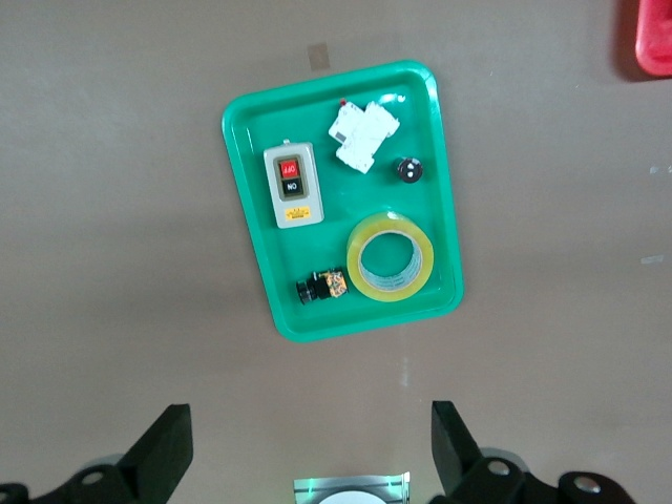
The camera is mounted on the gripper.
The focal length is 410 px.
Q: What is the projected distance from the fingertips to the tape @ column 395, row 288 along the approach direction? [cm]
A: 37.4 cm
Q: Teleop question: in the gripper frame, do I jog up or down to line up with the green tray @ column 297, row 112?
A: up
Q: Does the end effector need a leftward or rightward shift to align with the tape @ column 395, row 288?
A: right
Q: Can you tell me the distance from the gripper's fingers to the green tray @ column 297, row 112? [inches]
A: 16.8 in
